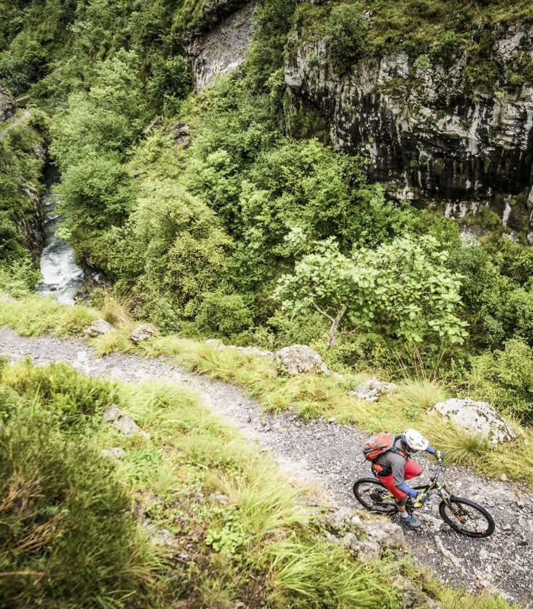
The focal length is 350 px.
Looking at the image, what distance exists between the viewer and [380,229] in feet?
47.1

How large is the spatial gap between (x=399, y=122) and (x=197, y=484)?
47.6 feet

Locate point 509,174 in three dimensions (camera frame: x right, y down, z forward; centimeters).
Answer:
(895, -478, 1278)

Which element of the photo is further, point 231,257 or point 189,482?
point 231,257

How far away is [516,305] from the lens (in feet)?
37.7

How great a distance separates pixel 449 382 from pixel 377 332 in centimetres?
314

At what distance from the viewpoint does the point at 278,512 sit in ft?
13.5

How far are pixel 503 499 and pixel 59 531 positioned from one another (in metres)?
6.46

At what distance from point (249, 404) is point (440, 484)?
13.4 ft

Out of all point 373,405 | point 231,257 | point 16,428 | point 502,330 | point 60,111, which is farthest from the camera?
point 60,111

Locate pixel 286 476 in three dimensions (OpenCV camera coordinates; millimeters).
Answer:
(295, 2514, 5078)

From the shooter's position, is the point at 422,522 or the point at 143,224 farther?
the point at 143,224

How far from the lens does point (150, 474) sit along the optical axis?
14.0ft

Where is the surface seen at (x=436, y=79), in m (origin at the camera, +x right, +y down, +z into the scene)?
(6.18, -8.21, 12.64)

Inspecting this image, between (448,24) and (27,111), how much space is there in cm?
3844

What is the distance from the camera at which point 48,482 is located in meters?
2.95

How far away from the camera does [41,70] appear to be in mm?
39812

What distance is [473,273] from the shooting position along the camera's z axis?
12.6 m

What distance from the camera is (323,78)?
49.4ft

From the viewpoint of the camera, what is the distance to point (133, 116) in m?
25.7

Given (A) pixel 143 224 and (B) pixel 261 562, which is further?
(A) pixel 143 224

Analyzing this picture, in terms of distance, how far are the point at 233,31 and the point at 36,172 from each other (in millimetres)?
18515

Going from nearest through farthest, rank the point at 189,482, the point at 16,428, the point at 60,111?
the point at 16,428, the point at 189,482, the point at 60,111
